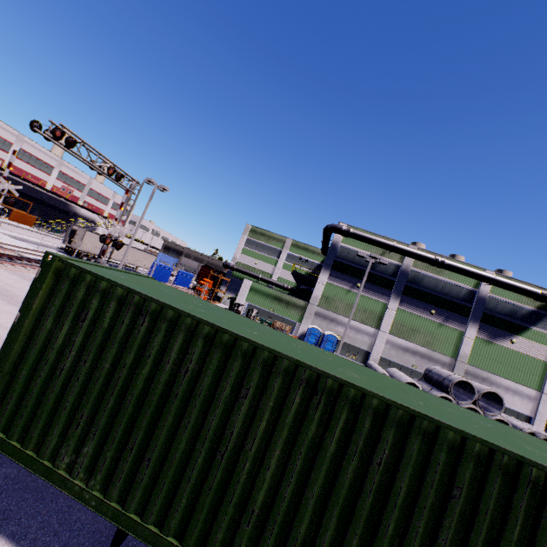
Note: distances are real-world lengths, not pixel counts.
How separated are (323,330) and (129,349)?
94.8ft

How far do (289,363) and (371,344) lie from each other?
2953cm

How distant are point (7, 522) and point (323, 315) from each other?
28.8 m

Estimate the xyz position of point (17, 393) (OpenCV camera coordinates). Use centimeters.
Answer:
(-320, 151, 350)

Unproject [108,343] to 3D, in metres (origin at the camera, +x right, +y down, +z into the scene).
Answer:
(-2.00, 0.85, 3.39)

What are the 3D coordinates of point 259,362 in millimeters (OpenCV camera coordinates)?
(-152, 986, 3082)

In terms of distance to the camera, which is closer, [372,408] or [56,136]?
[372,408]

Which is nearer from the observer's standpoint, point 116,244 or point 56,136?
point 56,136

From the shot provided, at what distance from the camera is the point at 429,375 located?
1047 inches

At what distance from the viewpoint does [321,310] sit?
31.1 metres

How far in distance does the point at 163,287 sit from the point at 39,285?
1720 mm

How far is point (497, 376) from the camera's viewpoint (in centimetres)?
2776

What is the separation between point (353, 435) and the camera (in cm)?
283

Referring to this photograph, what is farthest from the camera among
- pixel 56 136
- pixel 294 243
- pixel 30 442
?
pixel 294 243

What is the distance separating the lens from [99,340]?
344 cm

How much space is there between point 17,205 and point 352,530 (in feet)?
238

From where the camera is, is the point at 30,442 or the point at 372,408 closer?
the point at 372,408

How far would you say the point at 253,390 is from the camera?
307cm

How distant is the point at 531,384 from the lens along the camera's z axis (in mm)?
27226

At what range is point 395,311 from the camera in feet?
98.0

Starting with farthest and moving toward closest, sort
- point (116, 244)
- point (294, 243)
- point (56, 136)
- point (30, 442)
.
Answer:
1. point (294, 243)
2. point (116, 244)
3. point (56, 136)
4. point (30, 442)

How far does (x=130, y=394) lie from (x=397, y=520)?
10.1 feet

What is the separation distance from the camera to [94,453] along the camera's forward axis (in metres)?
3.24
